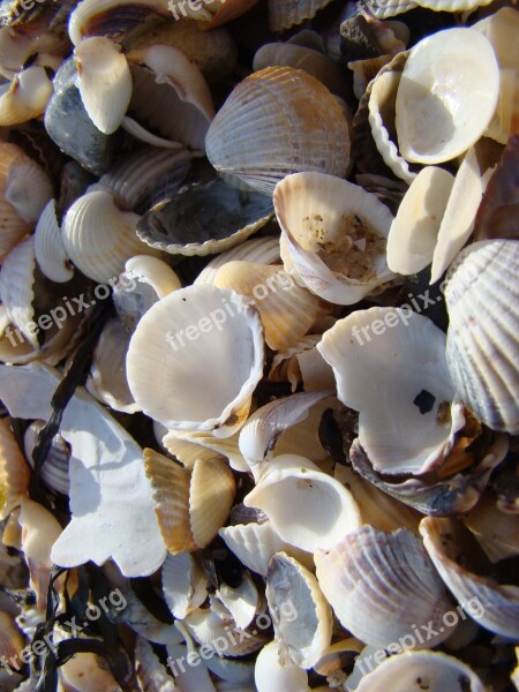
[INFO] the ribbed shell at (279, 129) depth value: 8 inches
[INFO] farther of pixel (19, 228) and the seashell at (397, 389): pixel (19, 228)
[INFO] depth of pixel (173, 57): 9 inches
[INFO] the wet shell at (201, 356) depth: 8 inches
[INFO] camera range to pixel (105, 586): 9 inches
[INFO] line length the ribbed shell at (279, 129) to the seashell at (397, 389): 2 inches
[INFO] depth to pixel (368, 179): 9 inches
